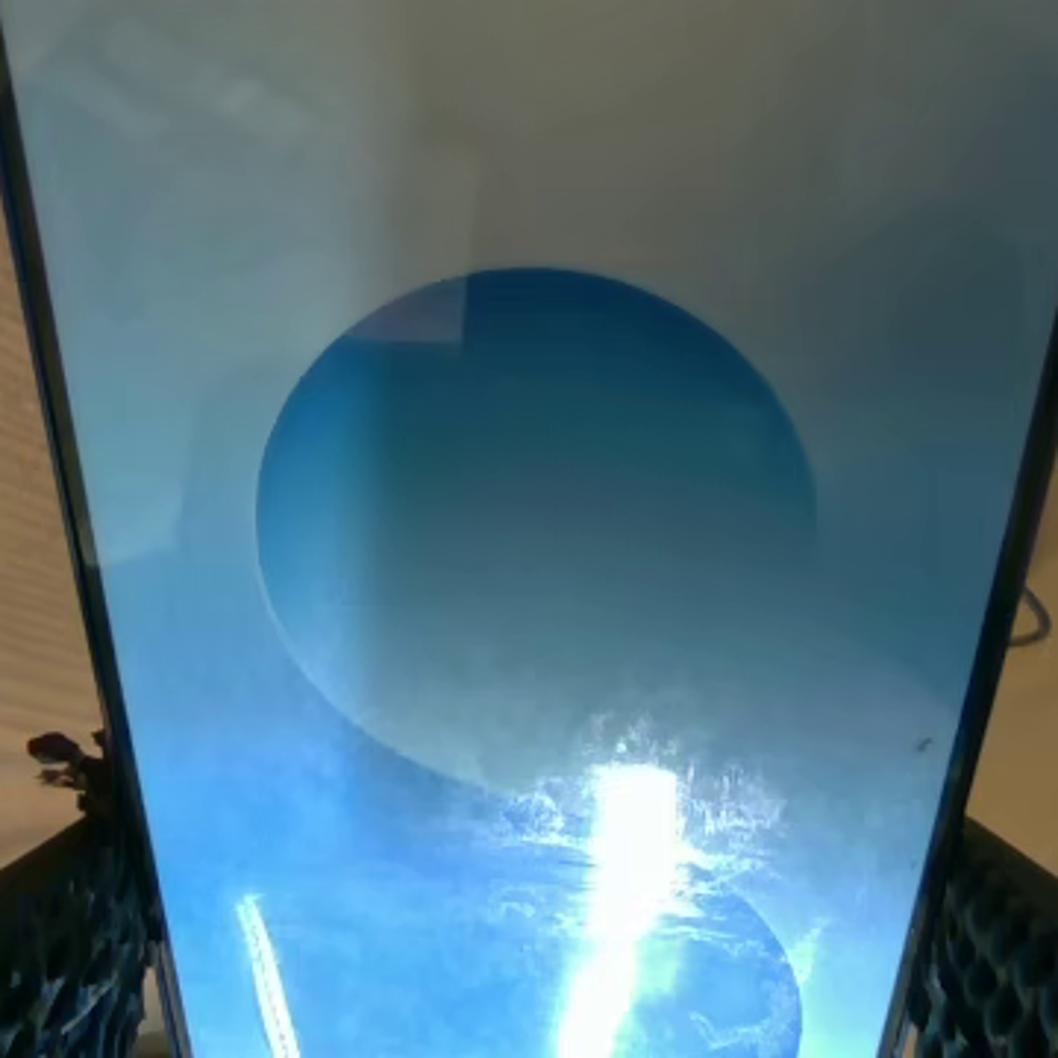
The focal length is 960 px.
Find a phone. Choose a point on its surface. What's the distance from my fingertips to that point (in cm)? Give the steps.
Where the fingertips would meet: pixel (533, 868), depth ≈ 9.5 cm
Phone: pixel (556, 298), depth ≈ 6.7 cm
Forward = object depth - fingertip depth = 6.7 - 9.5 = -2.8 cm
Right of the fingertips ≈ 0.2 cm
Down from the fingertips ≈ -5.0 cm
Straight-line distance = sqrt(forward^2 + right^2 + down^2) = sqrt((-2.8)^2 + 0.2^2 + (-5.0)^2) = 5.7 cm
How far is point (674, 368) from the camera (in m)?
0.069
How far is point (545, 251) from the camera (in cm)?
6.6
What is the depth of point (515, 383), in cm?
7.0
